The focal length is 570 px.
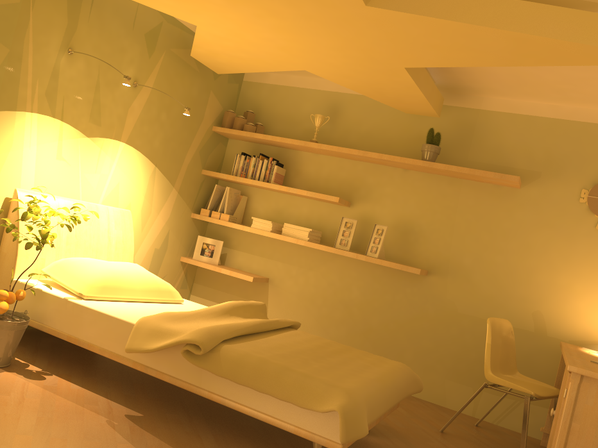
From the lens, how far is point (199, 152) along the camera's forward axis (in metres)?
4.98

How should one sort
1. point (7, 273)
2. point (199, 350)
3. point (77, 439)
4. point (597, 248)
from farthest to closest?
point (597, 248), point (7, 273), point (199, 350), point (77, 439)

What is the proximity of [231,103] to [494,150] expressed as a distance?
236 cm

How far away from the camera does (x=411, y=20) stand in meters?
2.75

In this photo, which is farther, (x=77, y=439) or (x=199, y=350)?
(x=199, y=350)

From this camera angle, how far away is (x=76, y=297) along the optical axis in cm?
315

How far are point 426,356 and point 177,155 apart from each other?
2.57m

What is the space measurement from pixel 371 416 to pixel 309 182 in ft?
8.97

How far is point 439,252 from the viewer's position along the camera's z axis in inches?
176

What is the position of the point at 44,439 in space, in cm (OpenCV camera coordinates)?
(-100, 85, 223)

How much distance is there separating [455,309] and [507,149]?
1.29 metres

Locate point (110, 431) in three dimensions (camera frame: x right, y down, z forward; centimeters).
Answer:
(-82, 90, 245)

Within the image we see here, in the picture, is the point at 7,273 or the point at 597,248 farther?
the point at 597,248

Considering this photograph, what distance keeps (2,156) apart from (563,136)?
3785 mm

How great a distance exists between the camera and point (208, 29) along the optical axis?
143 inches

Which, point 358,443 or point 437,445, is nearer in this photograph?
point 358,443

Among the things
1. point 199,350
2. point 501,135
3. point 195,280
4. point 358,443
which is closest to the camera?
point 199,350

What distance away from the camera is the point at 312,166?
4.98 meters

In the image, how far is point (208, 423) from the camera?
2815 mm

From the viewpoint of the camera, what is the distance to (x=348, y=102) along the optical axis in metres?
4.91

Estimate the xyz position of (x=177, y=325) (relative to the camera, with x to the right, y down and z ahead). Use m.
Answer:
(-0.62, 0.52, 2.89)

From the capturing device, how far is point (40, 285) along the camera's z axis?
128 inches

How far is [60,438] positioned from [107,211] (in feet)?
6.59
